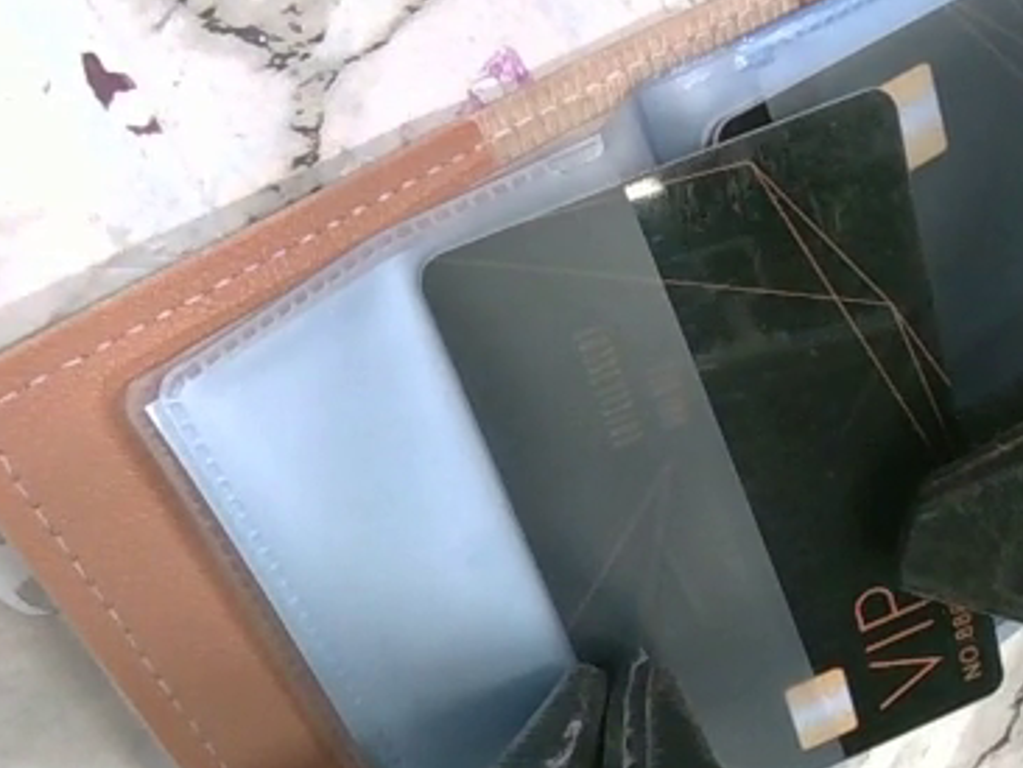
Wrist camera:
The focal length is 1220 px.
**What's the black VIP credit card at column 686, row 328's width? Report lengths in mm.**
About 54 millimeters, judging by the image.

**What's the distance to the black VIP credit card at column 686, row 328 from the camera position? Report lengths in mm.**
The black VIP credit card at column 686, row 328 sits about 134 millimeters away.

